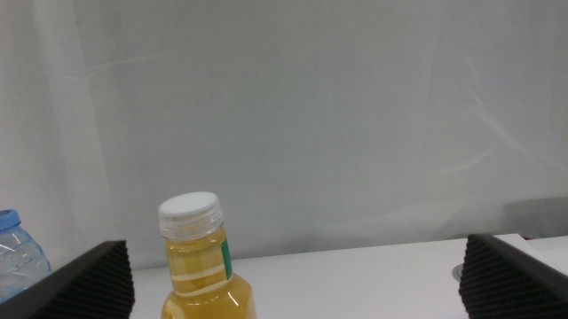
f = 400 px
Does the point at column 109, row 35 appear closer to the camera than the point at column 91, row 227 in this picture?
yes
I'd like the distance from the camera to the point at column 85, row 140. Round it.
22 inches
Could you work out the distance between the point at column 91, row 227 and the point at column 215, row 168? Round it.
8 inches
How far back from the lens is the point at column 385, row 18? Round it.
20 inches
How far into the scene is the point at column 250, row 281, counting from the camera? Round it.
21 inches
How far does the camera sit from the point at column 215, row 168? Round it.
23 inches
